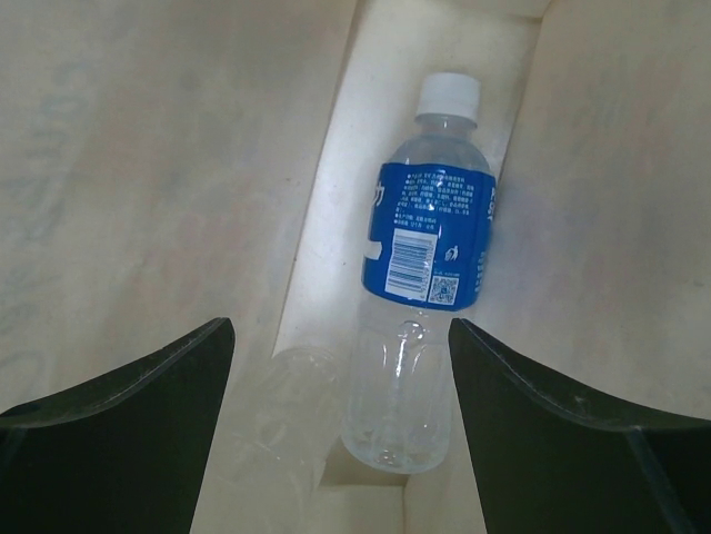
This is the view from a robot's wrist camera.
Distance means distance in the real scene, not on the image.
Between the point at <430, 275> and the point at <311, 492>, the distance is 5 inches.
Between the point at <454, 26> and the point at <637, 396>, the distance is 8 inches.
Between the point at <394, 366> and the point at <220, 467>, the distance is 4 inches.
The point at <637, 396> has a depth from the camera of 6 inches.
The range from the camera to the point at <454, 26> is 10 inches.
